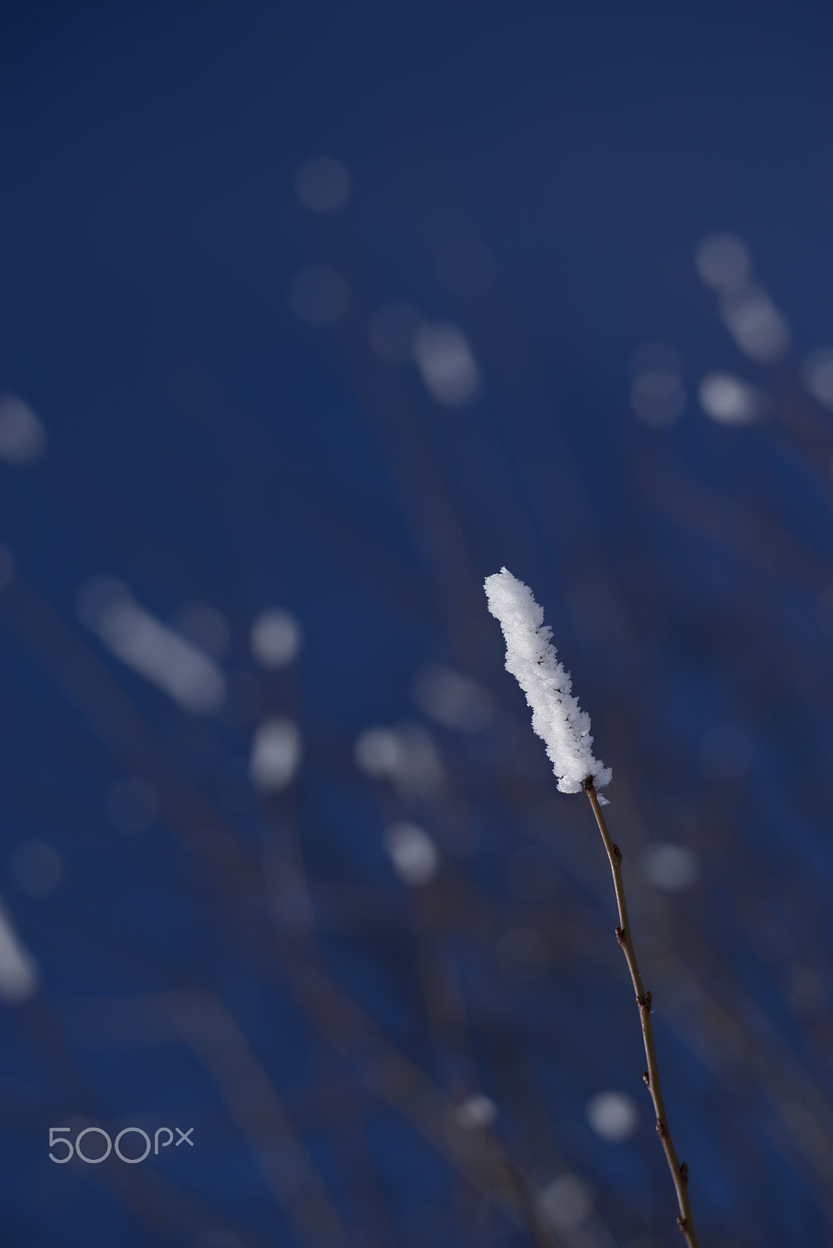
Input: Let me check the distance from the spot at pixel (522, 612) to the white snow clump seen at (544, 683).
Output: 1.4 cm
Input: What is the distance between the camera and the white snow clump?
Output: 21.2 cm
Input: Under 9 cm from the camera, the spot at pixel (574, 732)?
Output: No
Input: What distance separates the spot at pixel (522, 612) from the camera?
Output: 21.0 cm
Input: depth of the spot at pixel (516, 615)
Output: 21.1 cm
